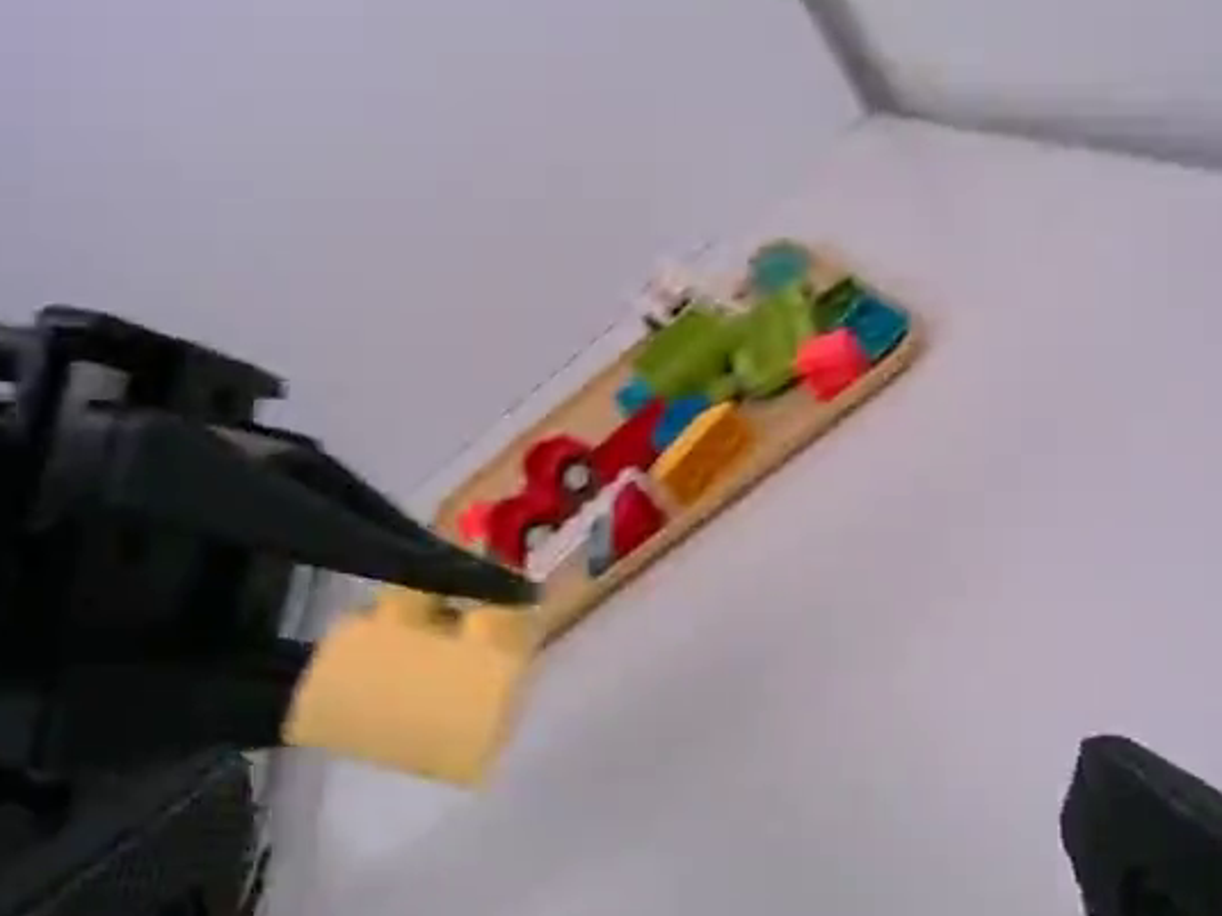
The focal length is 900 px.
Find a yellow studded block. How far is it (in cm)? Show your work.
Pixel: (704, 453)
Edge pixels: (665, 487), (743, 414)
Size in pixels = √((743 − 665)² + (487 − 414)²) = 107 px
Real size ≈ 6.4 cm
Distance from the camera = focal length × real size ÷ size in pixels = 900 × 6.4 ÷ 107 = 53.8 cm
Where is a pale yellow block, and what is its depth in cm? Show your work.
Pixel: (409, 684)
Edge pixels: (316, 654), (516, 702)
Size in pixels = √((516 − 316)² + (702 − 654)²) = 206 px
Real size ≈ 3.4 cm
Distance from the camera = focal length × real size ÷ size in pixels = 900 × 3.4 ÷ 206 = 14.9 cm
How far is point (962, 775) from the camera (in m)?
0.310
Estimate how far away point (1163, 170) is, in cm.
49.3
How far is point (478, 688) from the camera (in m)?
0.148
